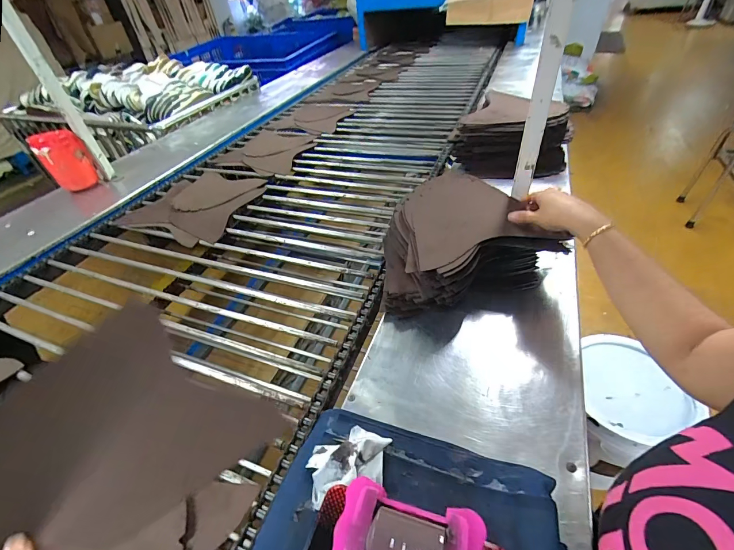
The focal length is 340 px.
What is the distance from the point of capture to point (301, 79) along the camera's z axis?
190.4 cm

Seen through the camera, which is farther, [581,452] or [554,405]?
[554,405]

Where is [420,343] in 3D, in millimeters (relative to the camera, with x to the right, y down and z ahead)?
(84, 107, 533)

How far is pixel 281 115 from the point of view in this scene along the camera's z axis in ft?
4.862

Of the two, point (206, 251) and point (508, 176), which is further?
point (508, 176)

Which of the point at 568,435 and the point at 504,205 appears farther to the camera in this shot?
the point at 504,205

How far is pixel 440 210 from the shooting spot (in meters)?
0.619

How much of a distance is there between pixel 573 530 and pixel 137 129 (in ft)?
5.966

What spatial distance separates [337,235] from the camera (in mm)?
801

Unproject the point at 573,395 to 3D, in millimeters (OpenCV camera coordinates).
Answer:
(271, 158, 447)

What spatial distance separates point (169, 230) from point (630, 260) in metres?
0.941

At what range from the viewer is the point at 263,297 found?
67.3 centimetres

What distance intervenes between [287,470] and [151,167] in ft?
3.992

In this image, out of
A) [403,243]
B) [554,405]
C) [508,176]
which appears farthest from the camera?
[508,176]

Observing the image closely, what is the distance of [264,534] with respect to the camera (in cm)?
37.0

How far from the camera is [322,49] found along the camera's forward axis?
2.151 metres

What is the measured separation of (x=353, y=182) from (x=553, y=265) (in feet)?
1.875

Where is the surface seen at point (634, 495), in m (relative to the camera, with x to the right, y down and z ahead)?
(0.175, 0.144, 0.223)

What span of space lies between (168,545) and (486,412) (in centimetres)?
39.8

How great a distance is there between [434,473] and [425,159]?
2.864 ft

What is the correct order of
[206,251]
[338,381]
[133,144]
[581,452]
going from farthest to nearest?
[133,144] > [206,251] > [338,381] > [581,452]

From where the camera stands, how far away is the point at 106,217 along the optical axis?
3.136 ft

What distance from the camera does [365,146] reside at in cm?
117.8
